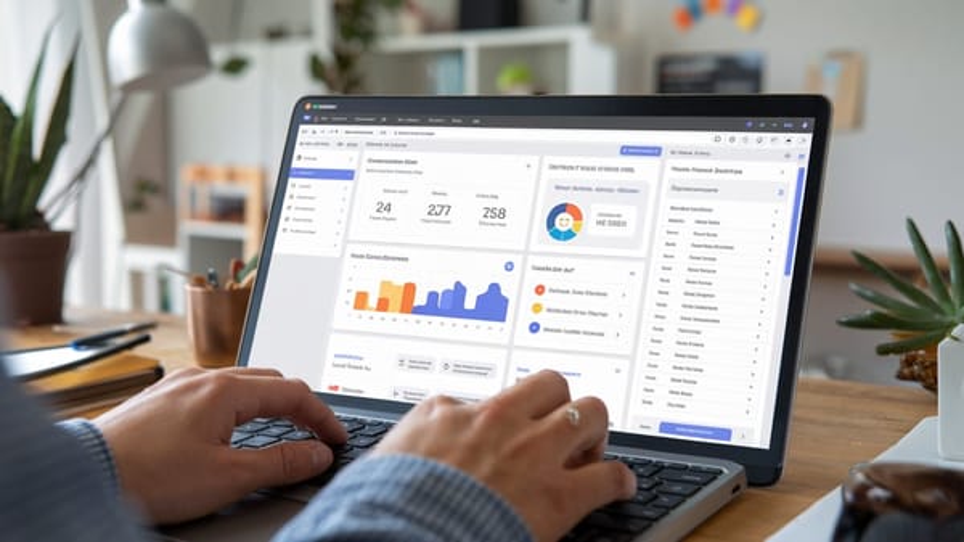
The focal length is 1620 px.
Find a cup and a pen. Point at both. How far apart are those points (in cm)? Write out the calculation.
Cup: at (216, 324), depth ≈ 182.4 cm
Pen: at (111, 333), depth ≈ 189.5 cm
Difference in the image plane ≈ 13.5 cm
Depth difference = 189.5 - 182.4 = 7.1 cm
Total distance = √(difference in the image plane² + depth difference²) = √(13.5² + 7.1²) = 15.3 cm
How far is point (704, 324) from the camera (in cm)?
138.8
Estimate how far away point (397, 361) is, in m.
1.503
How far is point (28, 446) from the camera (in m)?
0.931
